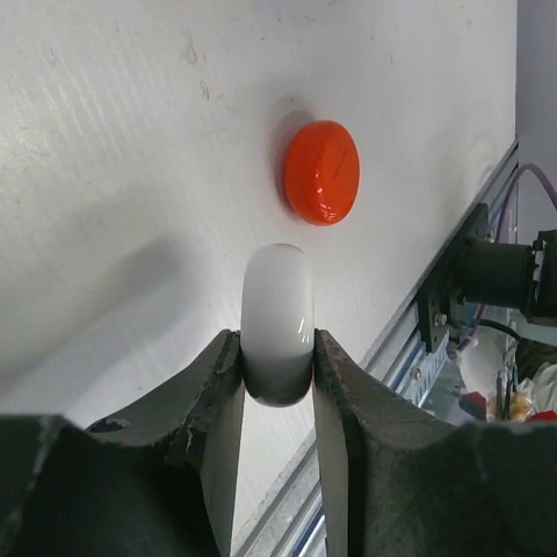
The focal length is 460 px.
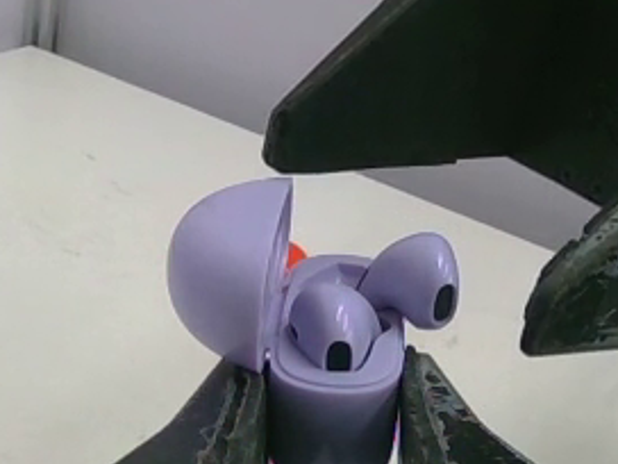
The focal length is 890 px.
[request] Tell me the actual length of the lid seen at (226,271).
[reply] 1 in
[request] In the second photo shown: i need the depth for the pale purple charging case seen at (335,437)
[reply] 5 in
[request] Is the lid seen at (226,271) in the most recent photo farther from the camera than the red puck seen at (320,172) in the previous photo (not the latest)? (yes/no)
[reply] no
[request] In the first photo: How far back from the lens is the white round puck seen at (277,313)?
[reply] 5 in
